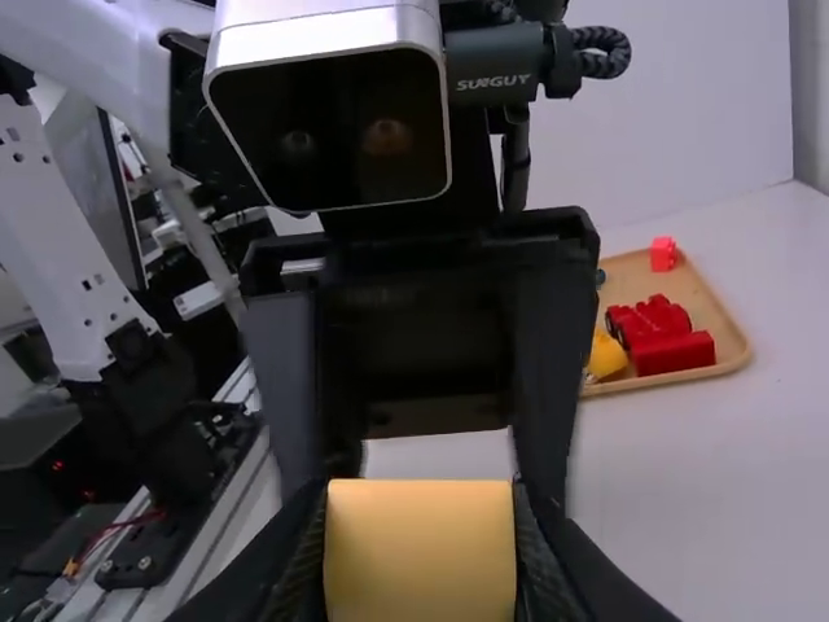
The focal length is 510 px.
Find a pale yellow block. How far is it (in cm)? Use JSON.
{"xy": [419, 551], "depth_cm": 8.2}
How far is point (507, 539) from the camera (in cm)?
8.2
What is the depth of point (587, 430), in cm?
43.0
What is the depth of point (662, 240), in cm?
60.8
